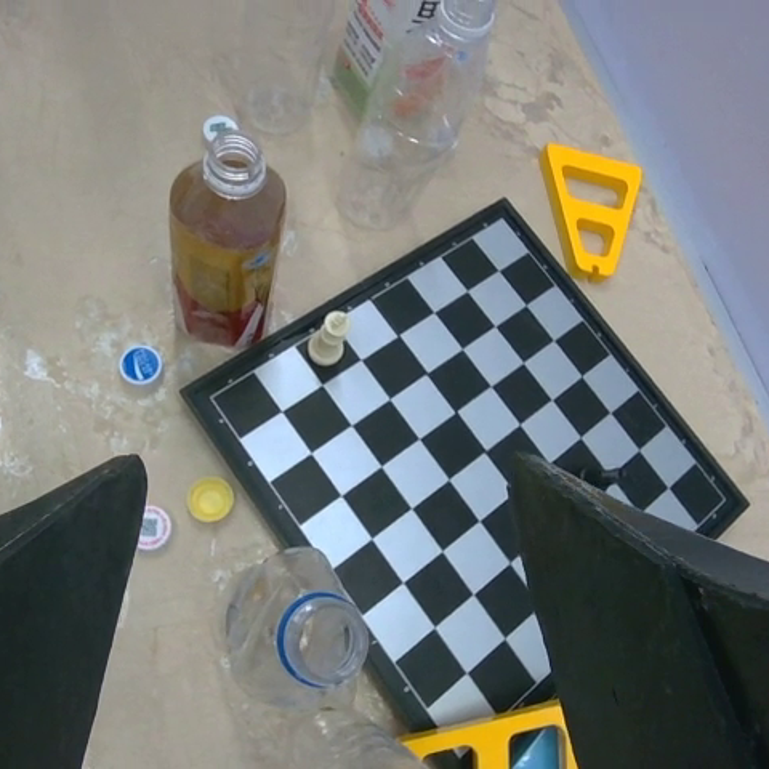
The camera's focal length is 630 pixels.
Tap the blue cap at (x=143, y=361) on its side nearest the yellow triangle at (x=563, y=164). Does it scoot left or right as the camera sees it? left
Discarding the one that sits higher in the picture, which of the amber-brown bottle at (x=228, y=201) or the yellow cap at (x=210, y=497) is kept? the yellow cap
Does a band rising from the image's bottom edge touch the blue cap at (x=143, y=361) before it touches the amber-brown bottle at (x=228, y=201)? yes
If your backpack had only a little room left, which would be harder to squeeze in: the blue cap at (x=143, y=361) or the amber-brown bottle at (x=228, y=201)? the amber-brown bottle
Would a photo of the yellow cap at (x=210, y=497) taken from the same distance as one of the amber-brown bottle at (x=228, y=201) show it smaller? yes
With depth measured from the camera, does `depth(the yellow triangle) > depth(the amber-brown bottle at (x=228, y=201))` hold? yes
